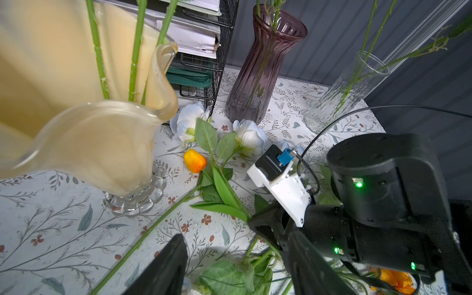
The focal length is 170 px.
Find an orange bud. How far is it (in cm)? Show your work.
Location: (195, 161)
Edges: (185, 152), (202, 169)
Size in pixels = sqrt((202 - 185)^2 + (169 - 152)^2) = 24 px
Physical size: about 4.2 cm
Depth = focal length * physical size / size in pixels = 170 * 4.2 / 24 = 29.8 cm
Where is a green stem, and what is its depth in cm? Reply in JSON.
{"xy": [91, 9], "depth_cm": 14.0}
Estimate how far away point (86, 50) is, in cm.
15.6
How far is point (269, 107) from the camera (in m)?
0.49
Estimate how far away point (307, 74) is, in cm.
64.3
